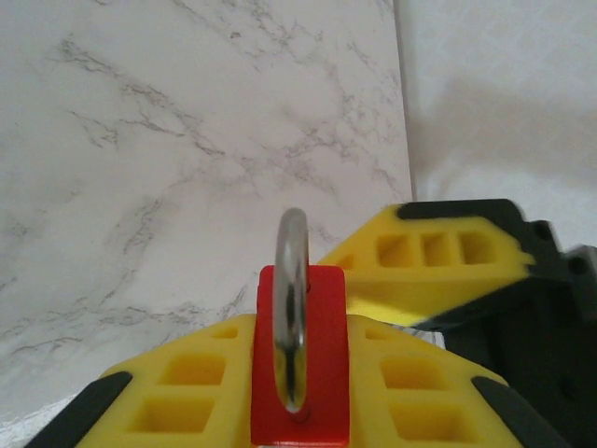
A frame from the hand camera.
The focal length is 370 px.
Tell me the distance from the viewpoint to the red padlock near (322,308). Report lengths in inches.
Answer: 3.3 inches
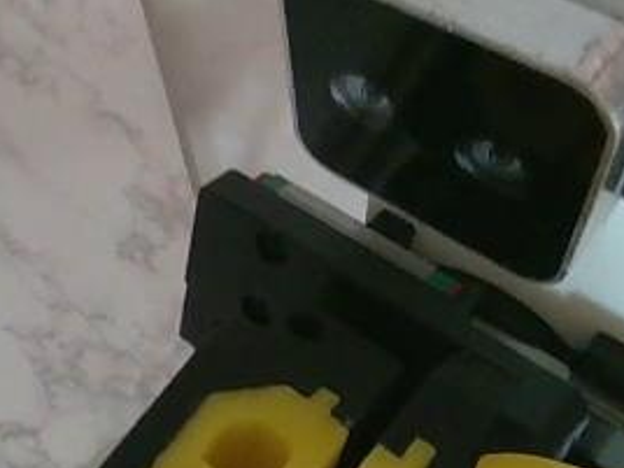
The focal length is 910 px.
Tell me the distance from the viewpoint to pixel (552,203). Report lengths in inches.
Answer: 4.4 inches
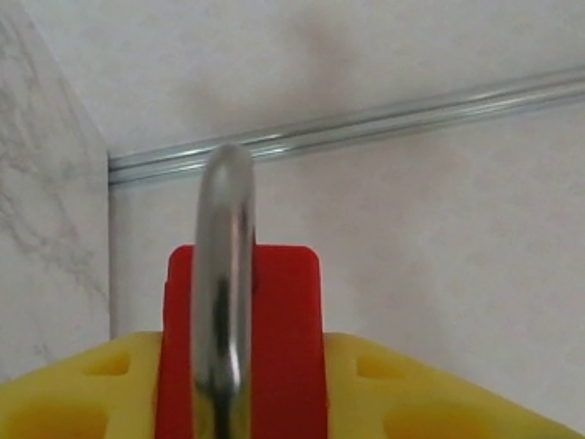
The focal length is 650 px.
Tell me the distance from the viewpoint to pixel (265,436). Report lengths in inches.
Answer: 3.1 inches
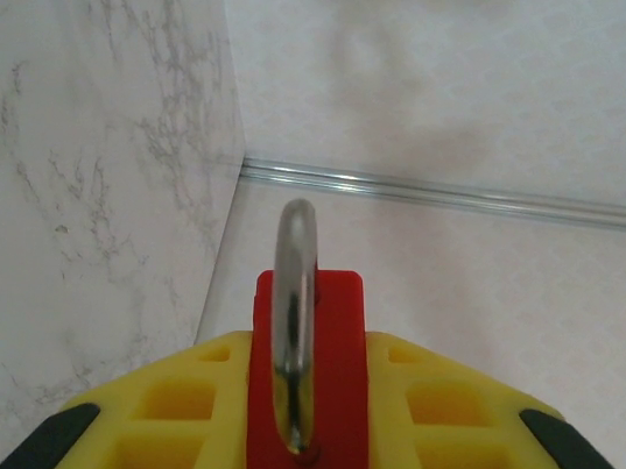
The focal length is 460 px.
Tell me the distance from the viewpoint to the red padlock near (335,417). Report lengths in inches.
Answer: 3.0 inches
